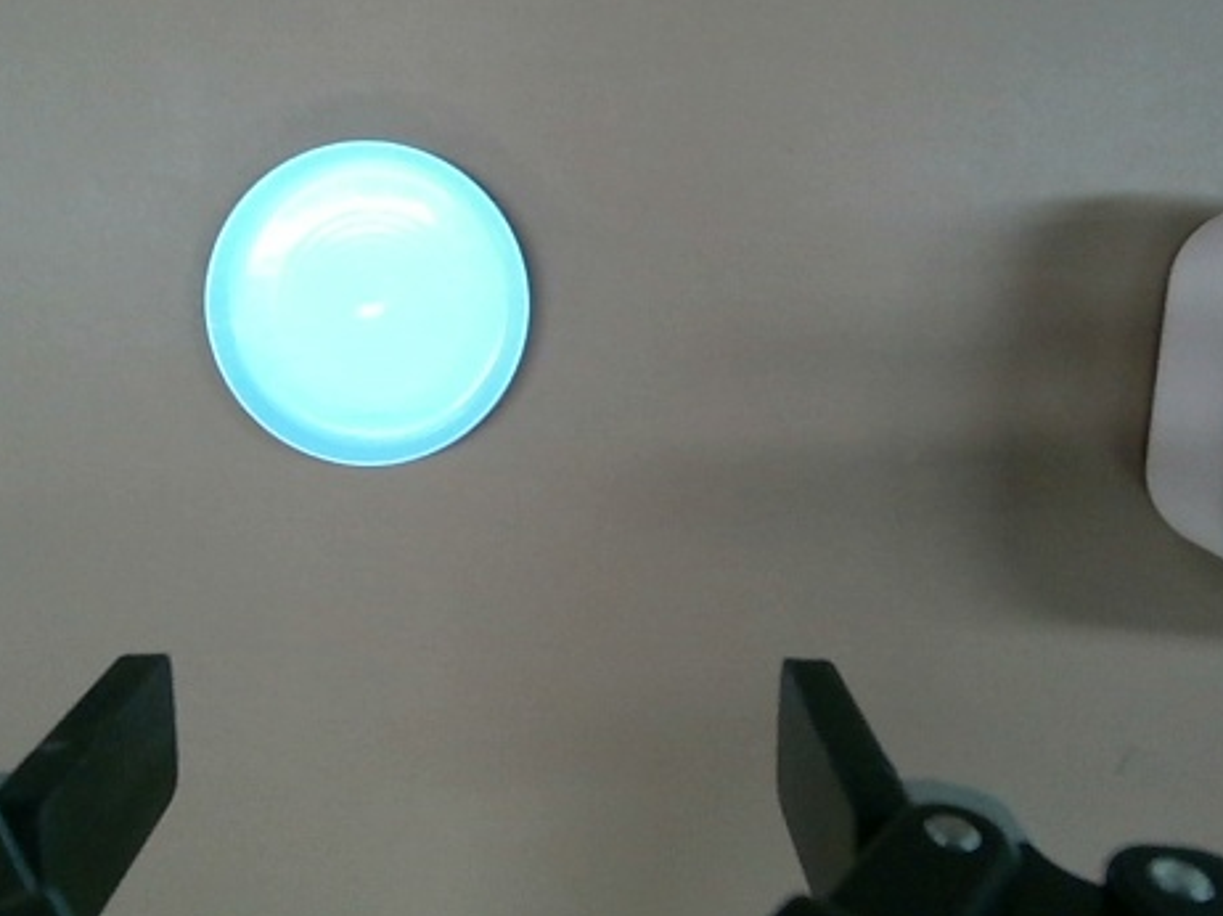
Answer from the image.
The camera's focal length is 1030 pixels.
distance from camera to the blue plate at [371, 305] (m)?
~0.598 meters
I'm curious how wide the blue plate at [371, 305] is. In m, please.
~0.188 meters
